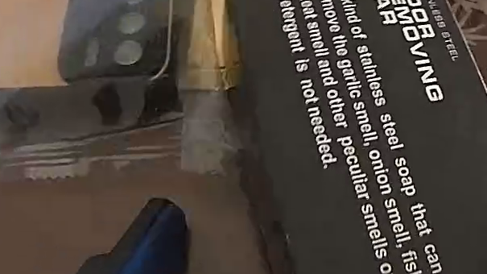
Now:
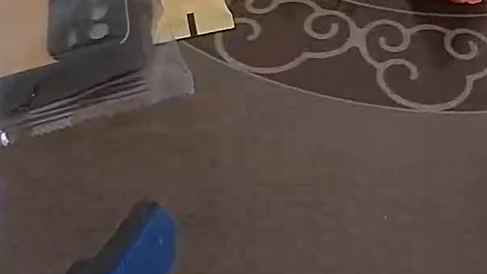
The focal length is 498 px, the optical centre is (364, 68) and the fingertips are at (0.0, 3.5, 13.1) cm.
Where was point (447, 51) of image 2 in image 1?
out of view
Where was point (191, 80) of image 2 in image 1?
[227, 154]
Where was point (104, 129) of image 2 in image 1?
[114, 189]
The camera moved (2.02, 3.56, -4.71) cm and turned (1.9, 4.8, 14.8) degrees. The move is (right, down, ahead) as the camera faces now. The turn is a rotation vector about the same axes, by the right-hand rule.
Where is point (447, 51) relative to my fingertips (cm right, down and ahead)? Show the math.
Match in image 1: out of view, so can't triangulate
Depth ≈ 20.6 cm
Right of the camera = (x − centre x) × depth ÷ focal length = (447 − 364) × 20.6 ÷ 498 = 3.4 cm
Down from the camera = (y − centre y) × depth ÷ focal length = (51 − 68) × 20.6 ÷ 498 = -0.7 cm
From the fingertips = (right, down, depth) − fingertips = (3.4, -0.7, 20.6) − (0.0, 3.5, 13.1) = (3.4, -4.2, 7.5) cm
Between the fingers? no
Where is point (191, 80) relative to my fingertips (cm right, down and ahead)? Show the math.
Match in image 1: (227, 154)
Lens distortion: small
Corrected for the turn = (227, 154) rotated by (-1.9, -4.8, -14.8) degrees = (210, 212)
Shift in y = 212 − 80 = 132 px
Pixels from centre = 212 − 68 = 144 px
Depth = (focal length × move down − pixels from centre × move ahead) ÷ shift = (498 × 3.56 − 144 × (-4.71)) ÷ 132 = (1772.88 − (-678.24)) ÷ 132 = 2451.12 ÷ 132 = 18.6 cm
Right of the camera ≈ -6.7 cm
Down from the camera ≈ 0.5 cm
From the fingertips = (right, down, depth) − fingertips = (-6.7, 0.5, 18.6) − (0.0, 3.5, 13.1) = (-6.7, -3.0, 5.5) cm
Between the fingers? no
